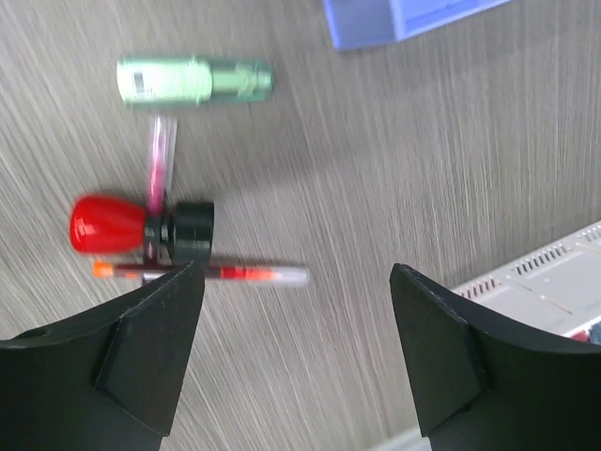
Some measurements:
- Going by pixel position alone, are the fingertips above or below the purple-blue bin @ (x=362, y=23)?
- Below
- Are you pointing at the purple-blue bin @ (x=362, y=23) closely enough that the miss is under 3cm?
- No
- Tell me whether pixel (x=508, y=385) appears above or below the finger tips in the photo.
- Below
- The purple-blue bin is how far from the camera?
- 19.3cm
